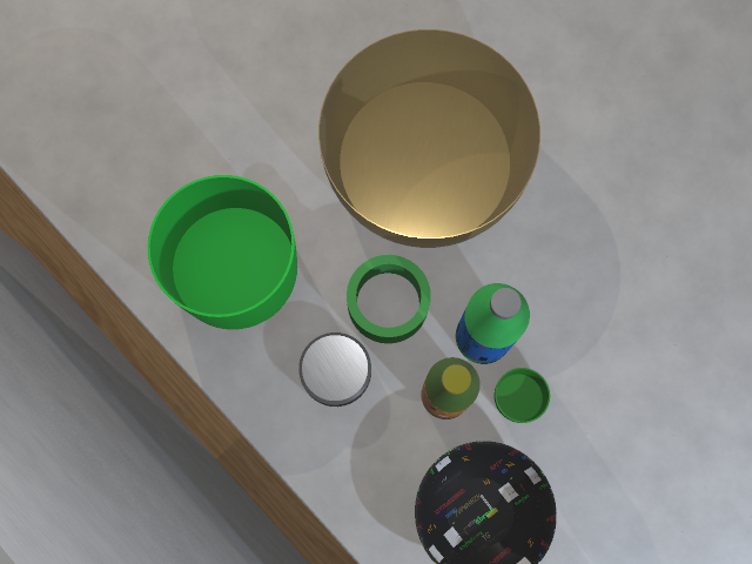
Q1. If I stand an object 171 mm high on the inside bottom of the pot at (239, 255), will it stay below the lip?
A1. No

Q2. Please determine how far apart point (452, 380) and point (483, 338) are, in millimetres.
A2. 56

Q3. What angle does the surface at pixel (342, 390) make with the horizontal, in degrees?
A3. 0

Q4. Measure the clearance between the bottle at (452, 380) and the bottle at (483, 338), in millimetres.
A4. 21

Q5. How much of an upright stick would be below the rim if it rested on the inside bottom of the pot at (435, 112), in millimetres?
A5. 102

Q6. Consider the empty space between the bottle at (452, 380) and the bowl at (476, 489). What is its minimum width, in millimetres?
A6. 34

